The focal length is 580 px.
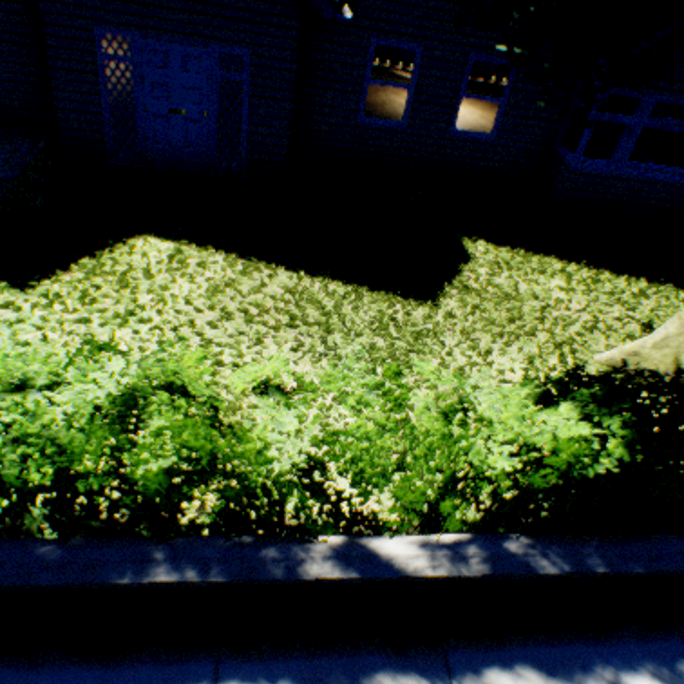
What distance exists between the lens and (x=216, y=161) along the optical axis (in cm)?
1134

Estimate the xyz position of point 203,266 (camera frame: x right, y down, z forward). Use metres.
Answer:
(-2.03, -1.10, 8.65)

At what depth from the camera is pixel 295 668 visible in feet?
14.2

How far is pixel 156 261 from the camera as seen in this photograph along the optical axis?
28.0ft

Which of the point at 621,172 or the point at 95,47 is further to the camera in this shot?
the point at 621,172

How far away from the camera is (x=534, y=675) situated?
4.52 m

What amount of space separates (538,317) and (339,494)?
19.1ft

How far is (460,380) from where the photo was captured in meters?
4.81

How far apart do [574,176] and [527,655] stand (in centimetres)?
1022

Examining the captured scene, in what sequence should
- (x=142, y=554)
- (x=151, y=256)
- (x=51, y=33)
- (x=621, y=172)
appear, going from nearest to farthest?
(x=142, y=554) → (x=151, y=256) → (x=51, y=33) → (x=621, y=172)

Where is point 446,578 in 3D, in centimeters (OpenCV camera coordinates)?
(81, 183, 440)

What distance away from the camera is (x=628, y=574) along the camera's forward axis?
4.67 m

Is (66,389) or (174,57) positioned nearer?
(66,389)

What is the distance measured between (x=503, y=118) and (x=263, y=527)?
1096 cm

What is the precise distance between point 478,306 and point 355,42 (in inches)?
235

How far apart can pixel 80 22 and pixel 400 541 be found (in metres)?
9.74

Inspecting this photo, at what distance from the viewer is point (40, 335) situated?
701 cm

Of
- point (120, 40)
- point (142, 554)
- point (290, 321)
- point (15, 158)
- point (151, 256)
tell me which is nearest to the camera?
point (142, 554)

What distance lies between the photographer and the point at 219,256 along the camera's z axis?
29.7 ft

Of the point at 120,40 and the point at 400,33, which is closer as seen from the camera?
the point at 400,33

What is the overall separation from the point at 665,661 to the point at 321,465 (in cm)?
347

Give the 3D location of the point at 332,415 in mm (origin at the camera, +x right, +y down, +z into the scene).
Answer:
(-103, 852, 6660)

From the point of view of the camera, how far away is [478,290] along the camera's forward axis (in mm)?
9162
